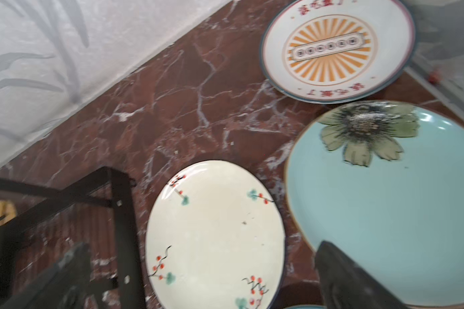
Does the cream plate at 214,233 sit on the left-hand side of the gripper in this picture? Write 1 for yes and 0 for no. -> 0
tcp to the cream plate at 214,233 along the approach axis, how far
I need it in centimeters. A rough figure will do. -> Around 16 cm forward.
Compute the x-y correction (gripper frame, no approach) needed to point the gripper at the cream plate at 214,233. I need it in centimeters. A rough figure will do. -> You'd move 2 cm right and 18 cm down.
